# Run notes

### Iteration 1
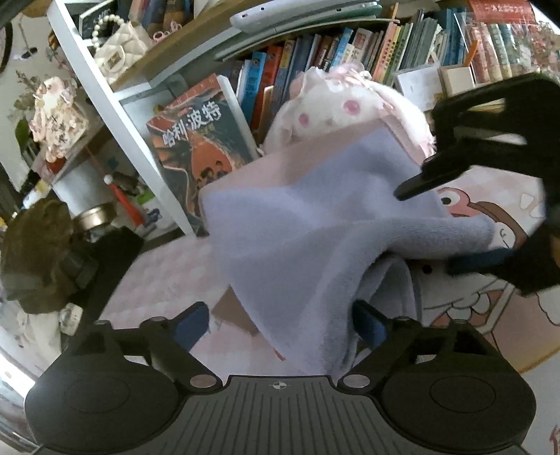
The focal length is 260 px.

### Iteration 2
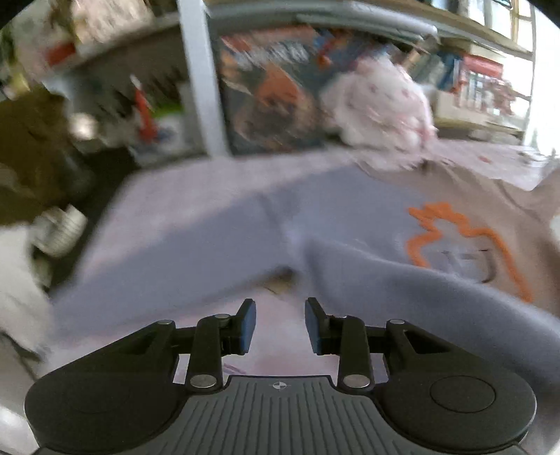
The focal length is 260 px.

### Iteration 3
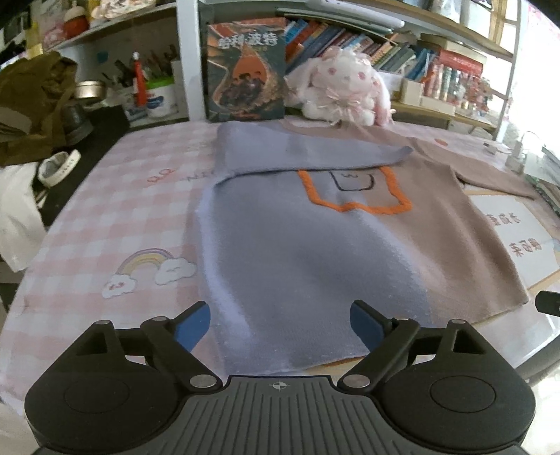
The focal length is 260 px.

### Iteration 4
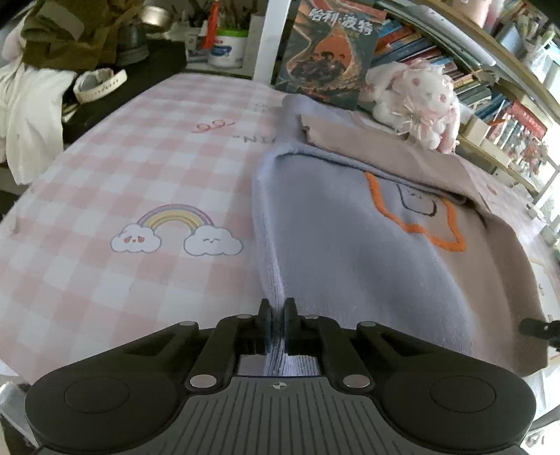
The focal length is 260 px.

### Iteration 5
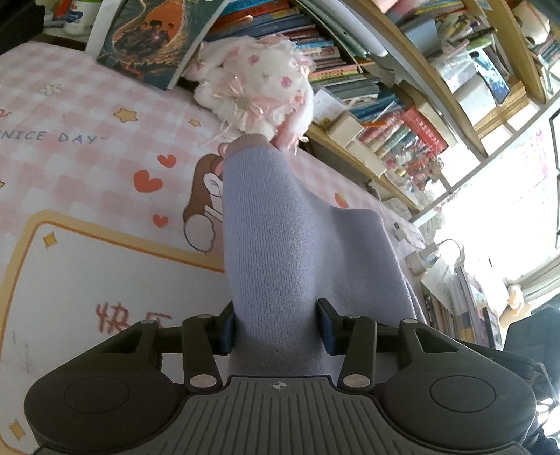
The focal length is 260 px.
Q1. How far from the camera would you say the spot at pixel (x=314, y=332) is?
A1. about 0.121 m

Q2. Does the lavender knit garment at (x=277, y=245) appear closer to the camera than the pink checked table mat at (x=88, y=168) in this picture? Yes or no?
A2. yes

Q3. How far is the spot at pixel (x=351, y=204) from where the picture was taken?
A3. about 0.521 m

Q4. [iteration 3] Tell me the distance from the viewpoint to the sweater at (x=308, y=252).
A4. about 0.236 m

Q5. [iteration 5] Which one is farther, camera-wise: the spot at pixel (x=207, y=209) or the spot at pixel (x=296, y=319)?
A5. the spot at pixel (x=207, y=209)

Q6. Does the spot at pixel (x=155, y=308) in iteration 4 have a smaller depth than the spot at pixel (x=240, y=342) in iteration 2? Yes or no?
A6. no

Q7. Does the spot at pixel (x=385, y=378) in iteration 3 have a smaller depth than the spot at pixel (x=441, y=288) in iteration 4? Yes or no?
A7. yes

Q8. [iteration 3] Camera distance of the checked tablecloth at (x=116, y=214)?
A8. about 0.297 m

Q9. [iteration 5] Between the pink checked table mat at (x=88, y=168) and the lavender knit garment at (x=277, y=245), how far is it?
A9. about 0.222 m

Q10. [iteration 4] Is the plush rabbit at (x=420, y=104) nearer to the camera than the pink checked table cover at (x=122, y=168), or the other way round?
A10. the pink checked table cover

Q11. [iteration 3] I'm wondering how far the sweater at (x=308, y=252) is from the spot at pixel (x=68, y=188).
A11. about 0.411 m

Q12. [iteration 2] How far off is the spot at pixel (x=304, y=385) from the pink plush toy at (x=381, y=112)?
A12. about 0.465 m

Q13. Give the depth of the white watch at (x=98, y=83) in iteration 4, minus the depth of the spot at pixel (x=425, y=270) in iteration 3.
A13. 0.075 m

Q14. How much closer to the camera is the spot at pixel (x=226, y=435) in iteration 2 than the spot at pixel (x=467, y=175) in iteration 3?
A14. 0.343 m

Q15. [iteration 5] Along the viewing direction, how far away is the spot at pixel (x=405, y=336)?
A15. about 0.082 m

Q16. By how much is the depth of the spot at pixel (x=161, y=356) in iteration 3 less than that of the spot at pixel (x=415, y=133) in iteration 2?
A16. 0.354 m

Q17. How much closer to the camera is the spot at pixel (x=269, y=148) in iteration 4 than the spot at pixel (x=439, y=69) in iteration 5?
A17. 0.081 m

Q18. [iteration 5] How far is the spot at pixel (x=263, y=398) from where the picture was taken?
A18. about 0.056 m

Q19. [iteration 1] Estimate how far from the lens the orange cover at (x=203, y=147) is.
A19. about 0.362 m

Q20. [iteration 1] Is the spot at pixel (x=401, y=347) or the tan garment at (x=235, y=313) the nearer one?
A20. the spot at pixel (x=401, y=347)

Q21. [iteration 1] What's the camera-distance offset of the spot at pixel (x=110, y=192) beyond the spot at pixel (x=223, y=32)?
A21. about 0.386 m

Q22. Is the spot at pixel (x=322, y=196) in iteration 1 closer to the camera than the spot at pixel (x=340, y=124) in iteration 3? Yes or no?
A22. yes

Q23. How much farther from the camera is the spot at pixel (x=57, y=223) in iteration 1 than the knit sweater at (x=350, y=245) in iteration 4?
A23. 0.251 m

